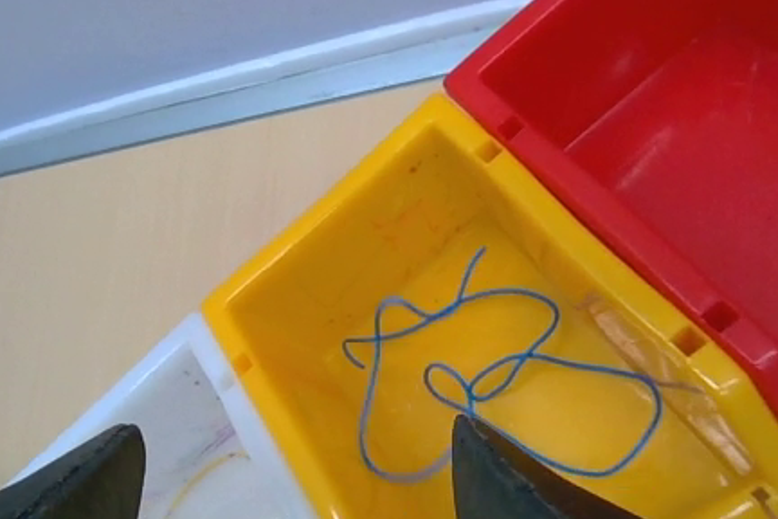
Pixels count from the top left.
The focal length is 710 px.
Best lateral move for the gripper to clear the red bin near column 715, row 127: left.
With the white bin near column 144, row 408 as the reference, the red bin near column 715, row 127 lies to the right in the picture.
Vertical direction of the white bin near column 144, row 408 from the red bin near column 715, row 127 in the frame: down
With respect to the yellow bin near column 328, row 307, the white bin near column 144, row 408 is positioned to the left in the frame.
